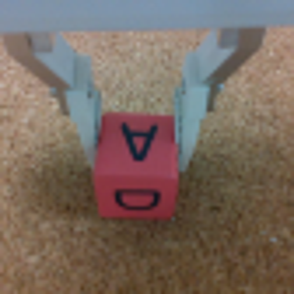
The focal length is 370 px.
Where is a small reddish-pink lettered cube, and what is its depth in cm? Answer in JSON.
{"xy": [134, 176], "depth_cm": 15.6}
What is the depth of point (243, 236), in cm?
17.0
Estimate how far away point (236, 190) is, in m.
0.185
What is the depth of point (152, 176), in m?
0.155
